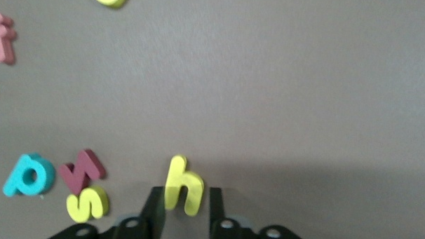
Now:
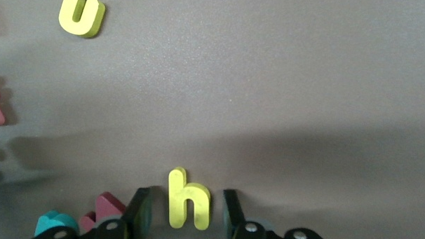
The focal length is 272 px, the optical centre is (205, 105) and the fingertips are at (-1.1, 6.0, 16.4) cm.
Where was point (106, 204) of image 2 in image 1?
[87, 160]
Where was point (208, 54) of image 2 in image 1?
[213, 52]
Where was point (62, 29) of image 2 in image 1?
out of view
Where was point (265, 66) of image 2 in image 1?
[259, 76]
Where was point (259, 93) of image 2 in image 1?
[247, 98]
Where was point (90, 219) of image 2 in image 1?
[69, 169]
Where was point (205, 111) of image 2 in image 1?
[197, 101]
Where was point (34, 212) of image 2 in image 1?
[16, 149]
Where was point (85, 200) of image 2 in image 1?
[68, 150]
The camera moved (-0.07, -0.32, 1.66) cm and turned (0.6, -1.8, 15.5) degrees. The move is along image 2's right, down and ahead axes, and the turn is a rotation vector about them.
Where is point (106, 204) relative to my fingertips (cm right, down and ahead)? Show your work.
Match in image 1: (87, 160)
Lens distortion: small
With the camera's turn undone = (87, 160) rotated by (-0.6, 1.8, -15.5) degrees = (116, 190)
Shift in y = 190 - 204 = -14 px
Pixels from centre = 190 - 105 = 85 px
Depth = (focal length * move down - pixels from centre * move ahead) / shift = (272 * (-0.32) - 85 * 1.66) / (-14) = (-87.04 - 141.1) / (-14) = -228.14 / (-14) = 16.3 cm
Right of the camera = (x - centre x) * depth / focal length = (106 - 205) * 16.3 / 272 = -5.9 cm
Down from the camera = (y - centre y) * depth / focal length = (204 - 105) * 16.3 / 272 = 5.9 cm
Offset = (right, down, depth) - fingertips = (-5.9, 5.9, 16.3) - (-1.1, 6.0, 16.4) = (-4.8, -0.1, -0.1) cm
Is that point where the fingertips would close? maybe
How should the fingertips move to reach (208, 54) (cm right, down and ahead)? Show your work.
Match in image 1: (213, 52)
Lens distortion: small
With the camera's turn undone = (213, 52) rotated by (-0.6, 1.8, -15.5) degrees = (207, 54)
Shift in x = 207 - 208 = -1 px, too small to triangulate
Depth by eye ~ 15.8 cm
Right of the camera = (x - centre x) * depth / focal length = (208 - 205) * 15.8 / 272 = 0.2 cm
Down from the camera = (y - centre y) * depth / focal length = (54 - 105) * 15.8 / 272 = -3.0 cm
Offset = (right, down, depth) - fingertips = (0.2, -3.0, 15.8) - (-1.1, 6.0, 16.4) = (1.3, -9.0, -0.6) cm
Is that point where the fingertips would close? no
